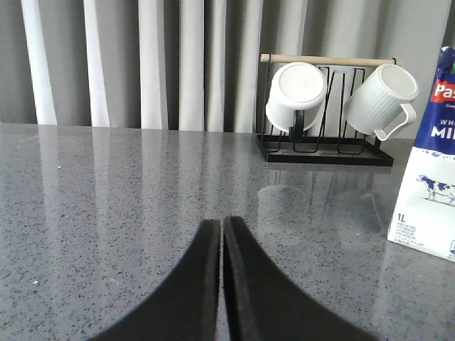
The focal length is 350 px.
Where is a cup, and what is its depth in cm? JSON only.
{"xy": [387, 91], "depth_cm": 54.5}
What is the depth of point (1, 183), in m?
0.471
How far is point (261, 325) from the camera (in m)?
0.061
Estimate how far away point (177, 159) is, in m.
0.601
